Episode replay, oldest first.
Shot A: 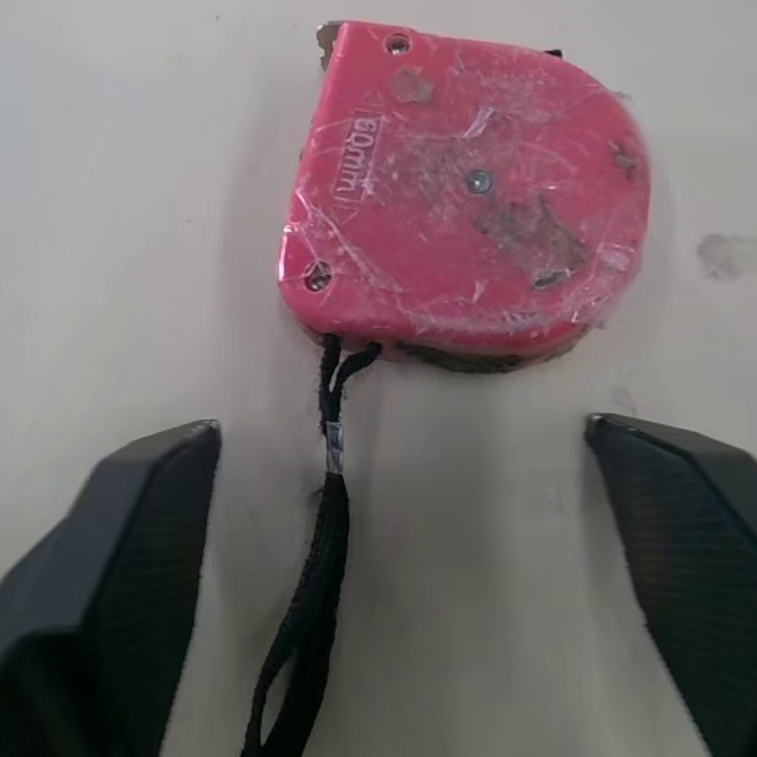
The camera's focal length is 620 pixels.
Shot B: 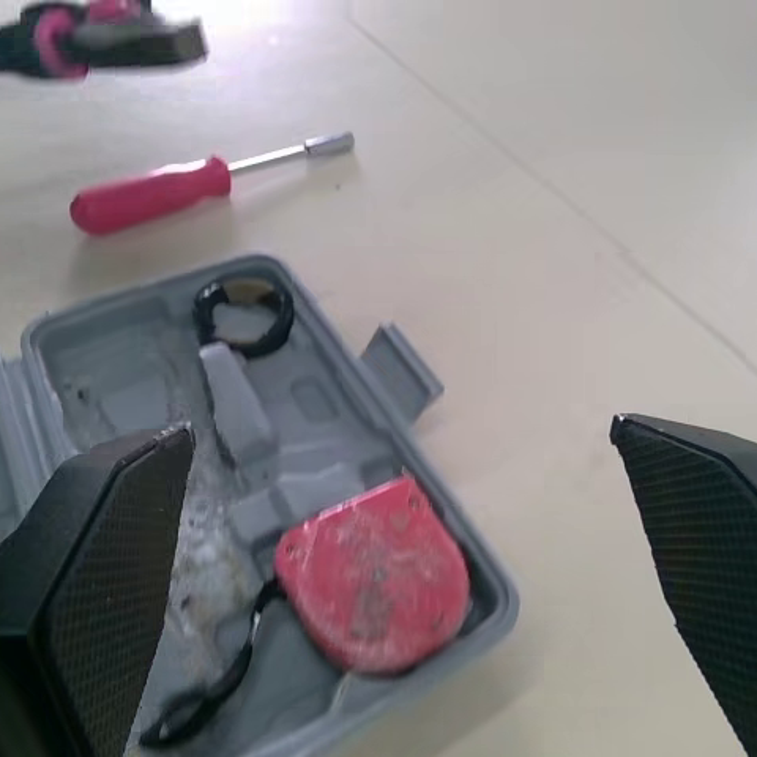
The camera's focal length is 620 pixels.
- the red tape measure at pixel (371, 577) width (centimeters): 5.8
